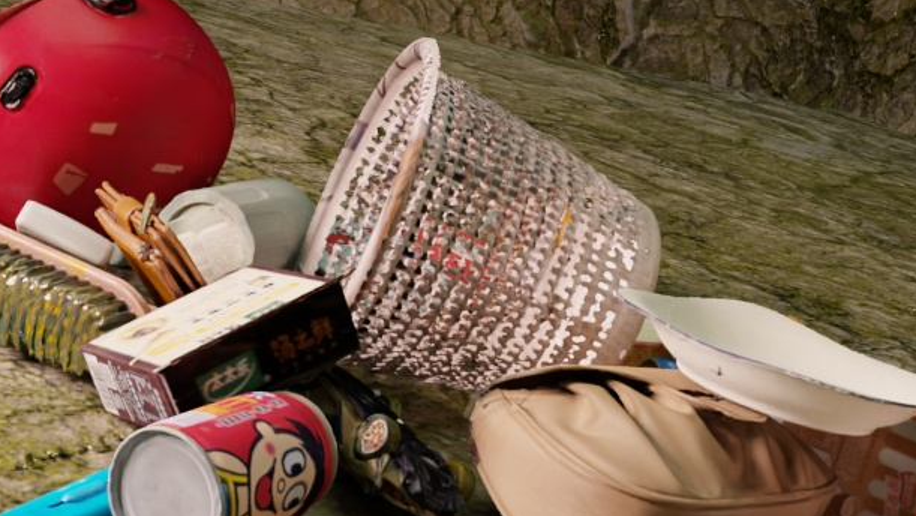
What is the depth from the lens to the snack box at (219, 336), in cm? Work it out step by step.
Edges: (93, 384), (345, 299)
Physical span parallel to the image plane ≈ 14.0 cm
Apparent span = √((345 - 93)² + (384 - 299)²) = 266 px
Focal length ≈ 1380 px
Depth = focal length · physical span / apparent span = 1380 · 14.0 / 266 = 72.6 cm
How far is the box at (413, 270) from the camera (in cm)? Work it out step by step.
Edges: (302, 266), (556, 248)
Physical span parallel to the image plane ≈ 20.4 cm
Apparent span = √((556 - 302)² + (266 - 248)²) = 255 px
Depth = focal length · physical span / apparent span = 1380 · 20.4 / 255 = 110.4 cm
